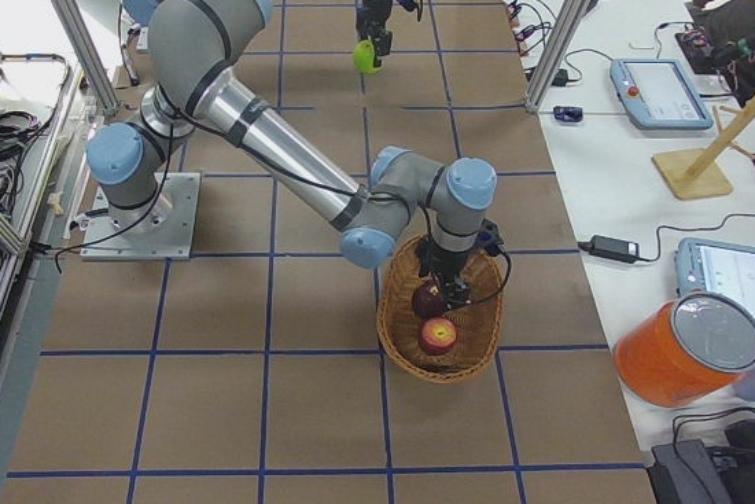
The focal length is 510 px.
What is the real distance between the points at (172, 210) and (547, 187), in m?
0.928
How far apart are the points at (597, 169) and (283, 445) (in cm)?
113.2
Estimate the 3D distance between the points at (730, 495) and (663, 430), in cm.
16.5
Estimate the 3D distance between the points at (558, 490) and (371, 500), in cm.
34.3
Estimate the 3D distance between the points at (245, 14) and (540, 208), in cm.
84.9
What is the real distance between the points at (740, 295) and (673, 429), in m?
0.395
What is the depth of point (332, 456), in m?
0.960
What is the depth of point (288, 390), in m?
1.025
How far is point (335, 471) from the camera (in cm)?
94.8
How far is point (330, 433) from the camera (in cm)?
98.2
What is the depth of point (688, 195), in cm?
134.7
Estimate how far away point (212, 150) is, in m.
1.345
